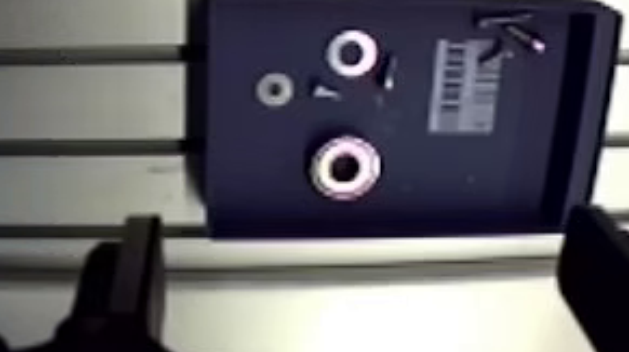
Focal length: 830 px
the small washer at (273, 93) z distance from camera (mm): 415
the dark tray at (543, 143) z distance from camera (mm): 431
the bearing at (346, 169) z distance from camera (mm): 431
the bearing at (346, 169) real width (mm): 37
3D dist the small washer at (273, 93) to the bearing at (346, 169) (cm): 5.7
